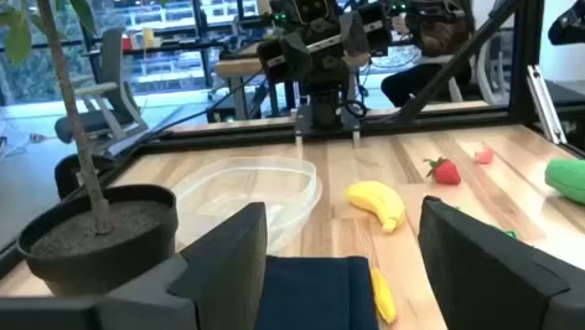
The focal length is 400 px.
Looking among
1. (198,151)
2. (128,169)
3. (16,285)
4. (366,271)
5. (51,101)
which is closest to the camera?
(366,271)

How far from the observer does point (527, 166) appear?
1.845ft

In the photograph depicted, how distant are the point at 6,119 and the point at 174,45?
2115mm

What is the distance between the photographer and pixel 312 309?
0.336 metres

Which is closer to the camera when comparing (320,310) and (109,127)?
(320,310)

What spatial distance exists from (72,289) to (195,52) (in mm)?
3979

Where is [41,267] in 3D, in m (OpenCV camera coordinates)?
(-0.179, 0.073, 0.291)

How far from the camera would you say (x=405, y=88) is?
2371 millimetres

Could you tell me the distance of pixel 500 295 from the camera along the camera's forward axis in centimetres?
6.8

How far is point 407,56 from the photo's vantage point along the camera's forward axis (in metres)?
2.521

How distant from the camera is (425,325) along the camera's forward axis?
0.319 m

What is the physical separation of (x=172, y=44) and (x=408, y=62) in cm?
245.5

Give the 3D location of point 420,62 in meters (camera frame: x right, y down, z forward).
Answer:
(0.784, -0.625, 2.406)

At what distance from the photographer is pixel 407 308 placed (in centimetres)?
33.8

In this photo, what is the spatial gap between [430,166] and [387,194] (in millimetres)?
164

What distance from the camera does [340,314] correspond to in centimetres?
32.7

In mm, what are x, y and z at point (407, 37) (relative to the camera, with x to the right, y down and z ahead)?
(647, -716, 2216)

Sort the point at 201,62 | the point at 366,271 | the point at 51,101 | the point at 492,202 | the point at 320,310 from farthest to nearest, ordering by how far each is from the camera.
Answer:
the point at 51,101, the point at 201,62, the point at 492,202, the point at 366,271, the point at 320,310

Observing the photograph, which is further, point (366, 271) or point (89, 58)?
point (89, 58)

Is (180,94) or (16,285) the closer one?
(16,285)

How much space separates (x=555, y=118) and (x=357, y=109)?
0.342 m

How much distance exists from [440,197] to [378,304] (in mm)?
215

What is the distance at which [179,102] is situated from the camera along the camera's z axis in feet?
13.217
